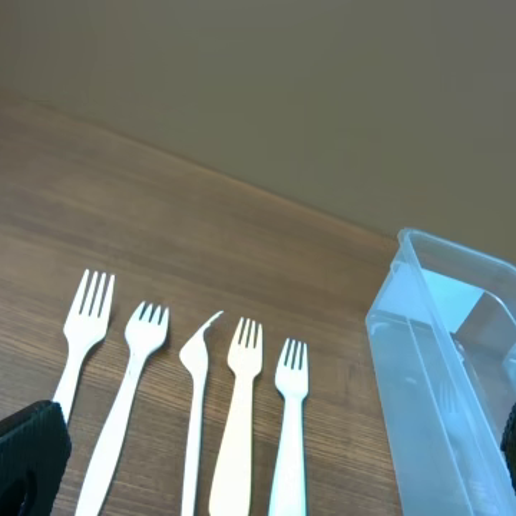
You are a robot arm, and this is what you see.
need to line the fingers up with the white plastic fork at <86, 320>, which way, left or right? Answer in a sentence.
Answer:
It's left for the white plastic fork at <86, 320>.
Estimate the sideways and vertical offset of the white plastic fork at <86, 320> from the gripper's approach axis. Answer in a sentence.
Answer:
Move 14.2cm left and 10.8cm down.
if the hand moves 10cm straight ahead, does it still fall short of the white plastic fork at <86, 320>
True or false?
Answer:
True.
